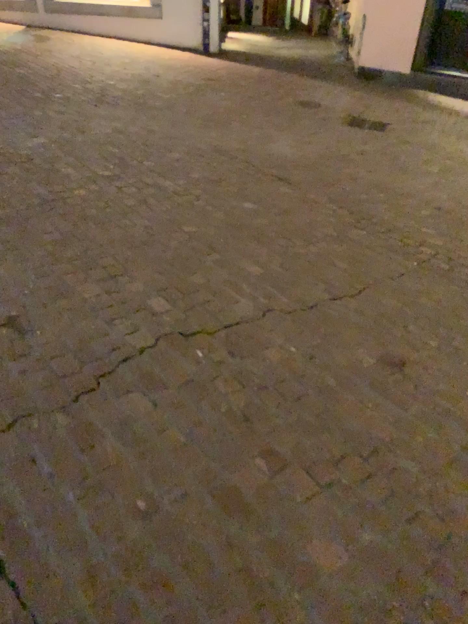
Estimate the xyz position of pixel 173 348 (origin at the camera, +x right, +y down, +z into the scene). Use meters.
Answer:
(-0.24, 0.17, 2.04)

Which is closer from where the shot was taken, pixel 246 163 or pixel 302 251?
pixel 302 251

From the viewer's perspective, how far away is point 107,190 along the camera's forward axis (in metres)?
3.34

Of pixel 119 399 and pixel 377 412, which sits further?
pixel 377 412

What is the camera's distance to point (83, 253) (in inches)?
102

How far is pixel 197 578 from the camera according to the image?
4.17 ft

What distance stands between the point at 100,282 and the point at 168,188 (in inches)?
55.1

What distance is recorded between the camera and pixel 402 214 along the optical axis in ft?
12.6

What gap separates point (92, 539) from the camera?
132 cm

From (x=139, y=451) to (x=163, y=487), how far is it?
0.15 m

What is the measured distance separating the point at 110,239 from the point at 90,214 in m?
0.33

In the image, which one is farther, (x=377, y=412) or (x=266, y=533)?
(x=377, y=412)

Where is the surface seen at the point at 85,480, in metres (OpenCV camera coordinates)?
(-0.42, 0.50, 1.46)

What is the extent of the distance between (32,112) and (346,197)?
9.52 feet

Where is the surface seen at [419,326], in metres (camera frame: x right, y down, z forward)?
(0.91, 0.10, 2.49)

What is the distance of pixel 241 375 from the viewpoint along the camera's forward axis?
1974 millimetres

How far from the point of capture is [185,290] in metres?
2.44

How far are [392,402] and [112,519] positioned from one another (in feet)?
3.75

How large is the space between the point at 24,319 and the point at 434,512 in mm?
1638

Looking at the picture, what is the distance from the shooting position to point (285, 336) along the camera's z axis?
2.25m

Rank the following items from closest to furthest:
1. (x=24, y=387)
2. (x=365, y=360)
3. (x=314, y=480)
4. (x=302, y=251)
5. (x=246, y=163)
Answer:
(x=314, y=480), (x=24, y=387), (x=365, y=360), (x=302, y=251), (x=246, y=163)

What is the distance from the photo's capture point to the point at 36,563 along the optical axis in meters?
1.24

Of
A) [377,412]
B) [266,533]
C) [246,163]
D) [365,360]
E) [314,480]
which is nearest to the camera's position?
[266,533]
